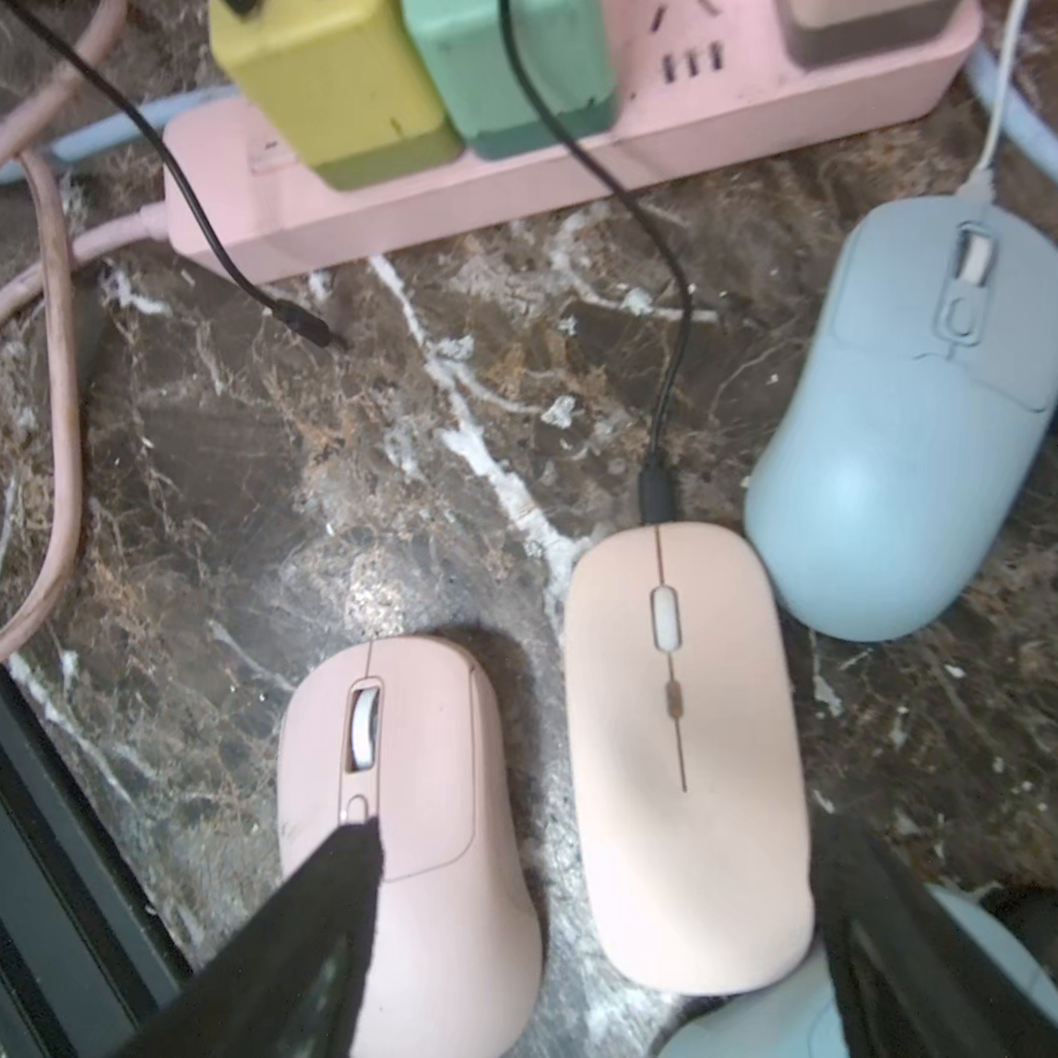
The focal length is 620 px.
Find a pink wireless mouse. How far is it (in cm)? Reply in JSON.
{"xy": [683, 721], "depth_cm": 15.1}
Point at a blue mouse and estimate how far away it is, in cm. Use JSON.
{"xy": [898, 456], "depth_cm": 14.1}
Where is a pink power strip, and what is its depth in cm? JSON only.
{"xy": [720, 102], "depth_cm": 16.3}
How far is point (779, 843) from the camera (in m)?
0.147
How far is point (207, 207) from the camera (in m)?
0.183
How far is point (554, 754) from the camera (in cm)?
18.0
